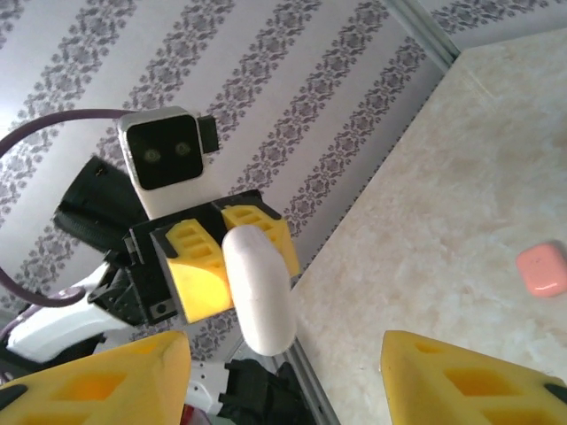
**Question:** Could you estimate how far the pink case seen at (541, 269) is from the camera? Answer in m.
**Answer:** Approx. 0.377 m

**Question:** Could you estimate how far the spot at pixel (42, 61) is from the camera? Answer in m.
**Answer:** Approx. 0.614 m

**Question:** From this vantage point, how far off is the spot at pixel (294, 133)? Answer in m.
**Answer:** Approx. 0.780 m

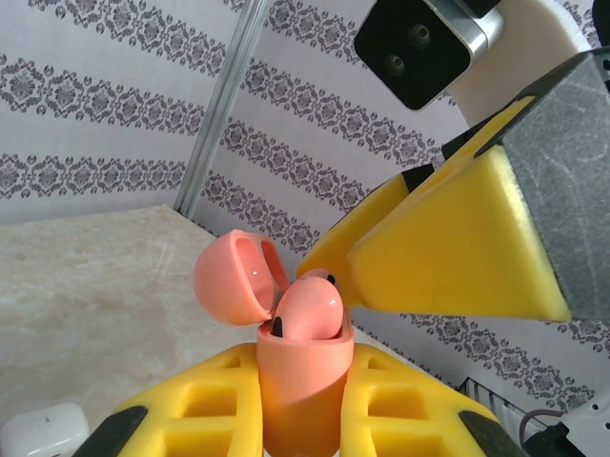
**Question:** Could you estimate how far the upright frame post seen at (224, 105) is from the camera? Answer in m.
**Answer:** Approx. 0.837 m

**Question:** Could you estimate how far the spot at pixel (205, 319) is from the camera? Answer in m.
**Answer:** Approx. 0.551 m

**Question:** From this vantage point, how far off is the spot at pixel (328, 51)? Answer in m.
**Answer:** Approx. 0.744 m

